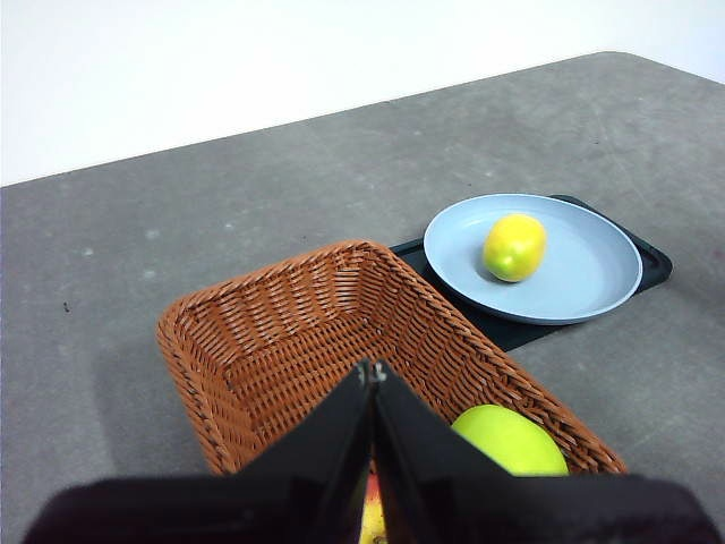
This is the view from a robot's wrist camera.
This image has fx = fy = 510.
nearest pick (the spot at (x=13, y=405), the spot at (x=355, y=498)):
the spot at (x=355, y=498)
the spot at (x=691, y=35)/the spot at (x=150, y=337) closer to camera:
the spot at (x=150, y=337)
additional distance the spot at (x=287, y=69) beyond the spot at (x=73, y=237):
18.7 centimeters
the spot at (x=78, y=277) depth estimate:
50.6 centimeters
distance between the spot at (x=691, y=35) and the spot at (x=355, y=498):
127.6 centimeters
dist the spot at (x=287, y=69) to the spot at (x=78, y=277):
41.4 centimeters
